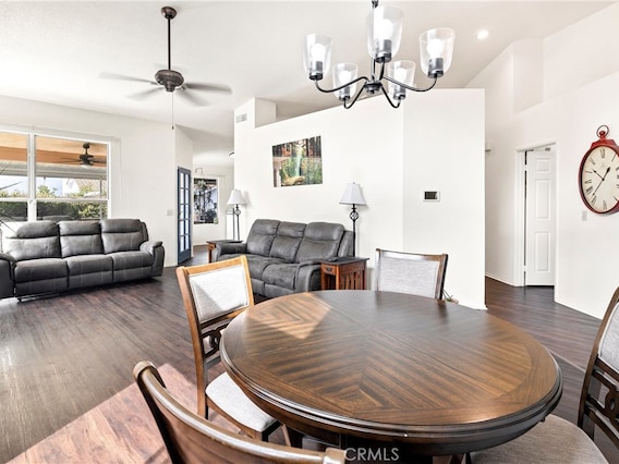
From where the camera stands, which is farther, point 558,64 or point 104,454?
point 558,64

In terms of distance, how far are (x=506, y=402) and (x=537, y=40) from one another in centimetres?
568

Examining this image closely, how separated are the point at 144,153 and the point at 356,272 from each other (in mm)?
4949

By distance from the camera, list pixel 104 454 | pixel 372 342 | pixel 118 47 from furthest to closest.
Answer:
pixel 118 47, pixel 104 454, pixel 372 342

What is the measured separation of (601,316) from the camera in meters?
3.59

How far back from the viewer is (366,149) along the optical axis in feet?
13.6

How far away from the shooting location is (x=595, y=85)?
3.61 m

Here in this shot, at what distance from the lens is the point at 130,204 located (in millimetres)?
5967

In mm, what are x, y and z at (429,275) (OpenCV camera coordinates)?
(704, 253, 1894)

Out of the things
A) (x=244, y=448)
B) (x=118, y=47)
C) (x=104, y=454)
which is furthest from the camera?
(x=118, y=47)

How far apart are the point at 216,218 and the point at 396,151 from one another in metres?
8.14

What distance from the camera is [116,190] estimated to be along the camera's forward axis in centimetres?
579

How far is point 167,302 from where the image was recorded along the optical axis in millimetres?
4053

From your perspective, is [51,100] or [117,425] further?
[51,100]

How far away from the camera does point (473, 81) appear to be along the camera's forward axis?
5758 mm

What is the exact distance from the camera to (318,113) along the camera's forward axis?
4.62 metres

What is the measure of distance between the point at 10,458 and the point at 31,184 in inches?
197

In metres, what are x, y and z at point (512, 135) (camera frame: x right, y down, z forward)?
(3.08, -1.47, 4.96)

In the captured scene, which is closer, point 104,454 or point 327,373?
point 327,373

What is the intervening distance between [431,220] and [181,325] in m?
3.05

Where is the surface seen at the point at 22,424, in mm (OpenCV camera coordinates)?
(-1620, 1084, 1720)

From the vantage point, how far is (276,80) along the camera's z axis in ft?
15.3

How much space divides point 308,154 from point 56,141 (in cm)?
438
